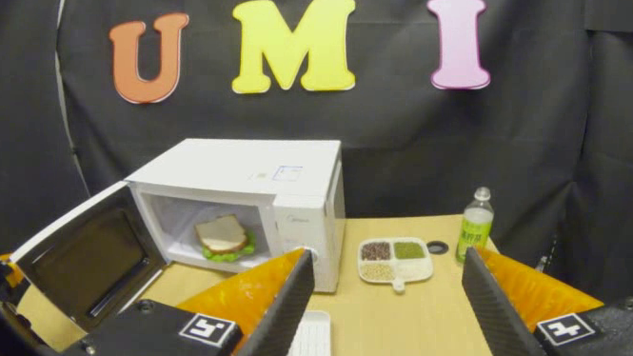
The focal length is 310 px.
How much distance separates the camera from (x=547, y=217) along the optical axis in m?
0.87

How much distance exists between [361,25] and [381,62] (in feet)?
0.44

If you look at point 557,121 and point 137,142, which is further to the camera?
point 137,142

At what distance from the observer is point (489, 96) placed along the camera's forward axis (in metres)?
0.74

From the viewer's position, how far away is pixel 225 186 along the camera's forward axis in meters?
0.52

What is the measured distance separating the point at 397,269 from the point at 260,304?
0.57 m

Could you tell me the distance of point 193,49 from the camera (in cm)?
79.2

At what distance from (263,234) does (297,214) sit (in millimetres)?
241

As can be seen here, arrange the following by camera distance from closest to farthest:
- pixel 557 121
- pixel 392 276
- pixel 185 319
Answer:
pixel 185 319 < pixel 392 276 < pixel 557 121

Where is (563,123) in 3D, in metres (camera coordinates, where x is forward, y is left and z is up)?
(0.705, -0.763, 0.170)

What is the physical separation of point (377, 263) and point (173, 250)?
46.0 centimetres

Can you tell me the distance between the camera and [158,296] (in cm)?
54.2

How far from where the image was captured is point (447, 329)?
17.45 inches

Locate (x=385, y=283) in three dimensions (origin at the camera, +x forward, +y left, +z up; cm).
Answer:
(59.0, -13.3, -25.3)

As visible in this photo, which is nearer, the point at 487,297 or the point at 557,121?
the point at 487,297

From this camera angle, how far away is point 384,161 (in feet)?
2.91

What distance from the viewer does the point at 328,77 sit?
0.81 meters

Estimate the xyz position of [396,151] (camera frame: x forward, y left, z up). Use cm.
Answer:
(86.7, -23.4, 8.5)

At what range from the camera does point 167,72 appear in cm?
83.0

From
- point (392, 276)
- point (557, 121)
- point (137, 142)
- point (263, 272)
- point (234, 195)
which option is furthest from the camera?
point (137, 142)

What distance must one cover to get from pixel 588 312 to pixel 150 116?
3.607 ft

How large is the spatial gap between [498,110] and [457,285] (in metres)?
0.58

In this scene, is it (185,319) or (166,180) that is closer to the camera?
(185,319)
